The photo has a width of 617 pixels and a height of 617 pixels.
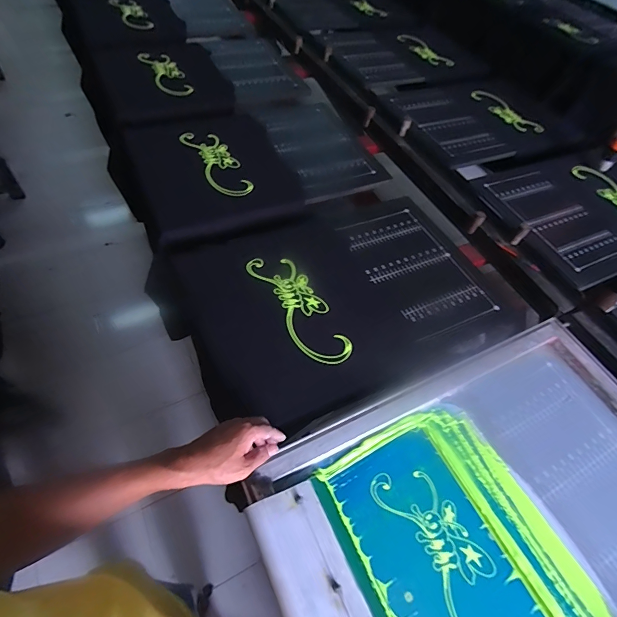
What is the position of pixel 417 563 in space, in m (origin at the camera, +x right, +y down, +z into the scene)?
(0.146, 0.341, 0.498)

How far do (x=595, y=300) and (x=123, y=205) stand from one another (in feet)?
7.092

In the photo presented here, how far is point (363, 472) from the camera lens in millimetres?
555

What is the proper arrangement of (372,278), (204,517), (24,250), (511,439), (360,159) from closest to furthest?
1. (511,439)
2. (372,278)
3. (360,159)
4. (204,517)
5. (24,250)

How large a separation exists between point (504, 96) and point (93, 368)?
1.704 m

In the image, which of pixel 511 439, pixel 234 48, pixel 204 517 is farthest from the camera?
pixel 234 48

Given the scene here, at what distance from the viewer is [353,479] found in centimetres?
54.7

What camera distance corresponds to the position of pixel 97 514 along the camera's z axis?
396mm

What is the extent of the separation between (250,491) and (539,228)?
0.875 meters

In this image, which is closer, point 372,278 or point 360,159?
point 372,278

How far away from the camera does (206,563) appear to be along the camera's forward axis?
1.113m

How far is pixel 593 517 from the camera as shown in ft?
1.810

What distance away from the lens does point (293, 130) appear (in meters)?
1.045

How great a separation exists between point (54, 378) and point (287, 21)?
5.240 ft

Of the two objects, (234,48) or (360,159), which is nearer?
(360,159)

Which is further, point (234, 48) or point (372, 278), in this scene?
point (234, 48)

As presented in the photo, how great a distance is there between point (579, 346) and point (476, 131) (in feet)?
2.497

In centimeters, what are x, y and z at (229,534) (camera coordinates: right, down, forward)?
(-24.6, 70.0, 115.5)

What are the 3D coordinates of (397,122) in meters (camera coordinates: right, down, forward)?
(0.259, -0.538, 1.079)

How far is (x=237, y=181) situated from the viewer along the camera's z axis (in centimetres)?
88.9

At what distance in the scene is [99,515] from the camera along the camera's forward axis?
39.8 cm

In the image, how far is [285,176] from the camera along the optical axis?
2.949ft

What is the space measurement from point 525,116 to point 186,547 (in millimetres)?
1734
